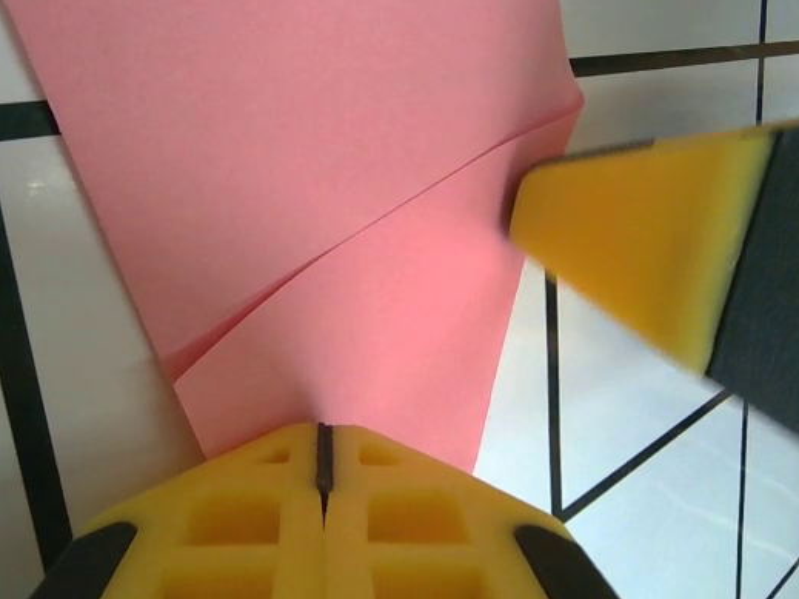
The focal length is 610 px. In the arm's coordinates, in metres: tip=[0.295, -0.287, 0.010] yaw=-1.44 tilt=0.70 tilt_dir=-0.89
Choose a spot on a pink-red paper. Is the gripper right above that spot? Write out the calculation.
Pink-red paper: pixel (290, 54)
Going straight down, the gripper lands at: (314, 449)
Error right in the picture ≈ -0.005 m
Error up in the picture ≈ 0.060 m
Picture right, in the arm's axes = (cos(yaw), sin(yaw)) = (cos(-1.44), sin(-1.44)) = (0.130, -0.991)
Picture up, in the arm's axes = (-sin(yaw), cos(yaw)) = (0.991, 0.130)
Move = error right · picture right + error up · picture up = -0.005 · (0.130, -0.991) + 0.060 · (0.991, 0.130) = (0.059, 0.013) m
Goal = tip + move = (0.295, -0.287) + (0.059, 0.013) = (0.354, -0.274) m
Distance to move = √(0.059² + 0.013²) = 0.060 m
Lined up (within 0.02 m)? 0.060 ≥ 0.02, so no
